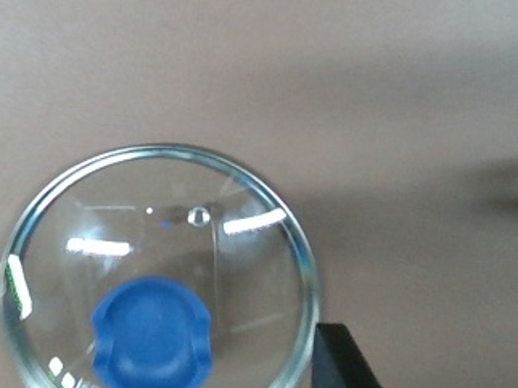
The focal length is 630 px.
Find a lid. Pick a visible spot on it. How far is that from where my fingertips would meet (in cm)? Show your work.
Where the fingertips would meet: at (129, 357), depth ≈ 16.4 cm
Lid: at (156, 292), depth ≈ 28.6 cm
Ahead = object depth − fingertip depth = 28.6 − 16.4 = 12.2 cm
Right of the fingertips ≈ 0.5 cm
Down from the fingertips ≈ 1.6 cm
Total distance = √(ahead² + right² + down²) = √(12.2² + 0.5² + 1.6²) = 12.3 cm
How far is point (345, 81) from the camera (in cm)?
32.7
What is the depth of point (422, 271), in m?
0.334
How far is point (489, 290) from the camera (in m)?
0.334
